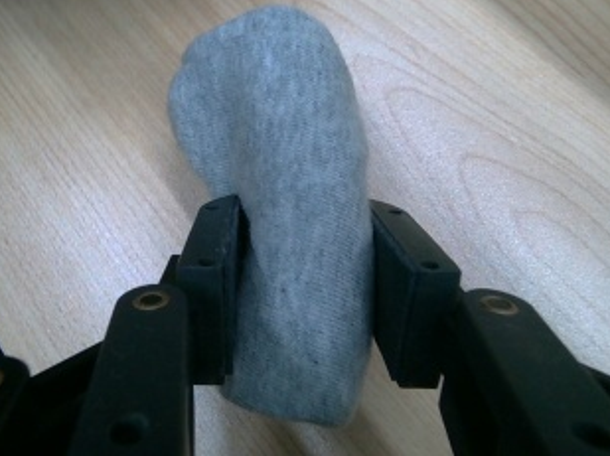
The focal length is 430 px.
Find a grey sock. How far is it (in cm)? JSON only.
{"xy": [263, 105], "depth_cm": 7.8}
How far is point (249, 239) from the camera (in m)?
0.083
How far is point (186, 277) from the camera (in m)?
0.070
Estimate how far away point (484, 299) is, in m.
0.068
